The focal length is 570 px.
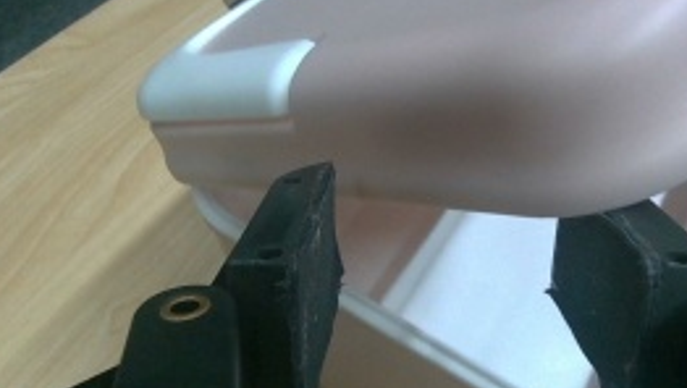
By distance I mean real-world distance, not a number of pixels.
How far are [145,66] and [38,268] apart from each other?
15.7 cm

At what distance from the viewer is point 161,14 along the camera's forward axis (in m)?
0.435

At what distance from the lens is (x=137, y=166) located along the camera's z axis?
0.353m

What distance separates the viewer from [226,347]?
0.065 metres

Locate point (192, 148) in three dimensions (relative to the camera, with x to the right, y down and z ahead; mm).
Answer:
(-46, -14, 180)

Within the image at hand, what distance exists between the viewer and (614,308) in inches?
3.17

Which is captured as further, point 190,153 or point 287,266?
point 190,153

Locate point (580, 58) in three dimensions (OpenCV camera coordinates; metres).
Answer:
(0.038, -0.022, 0.088)

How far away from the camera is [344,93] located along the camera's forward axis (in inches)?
4.41

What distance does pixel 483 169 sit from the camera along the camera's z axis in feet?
0.317

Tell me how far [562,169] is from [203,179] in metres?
0.130

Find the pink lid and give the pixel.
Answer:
[523, 24]

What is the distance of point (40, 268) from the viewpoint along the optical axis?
0.314m

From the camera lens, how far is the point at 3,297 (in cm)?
30.5

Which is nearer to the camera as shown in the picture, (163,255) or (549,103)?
(549,103)

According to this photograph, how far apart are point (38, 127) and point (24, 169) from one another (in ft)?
0.110

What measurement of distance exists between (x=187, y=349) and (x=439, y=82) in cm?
5.6

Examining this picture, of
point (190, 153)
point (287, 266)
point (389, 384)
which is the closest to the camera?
point (287, 266)
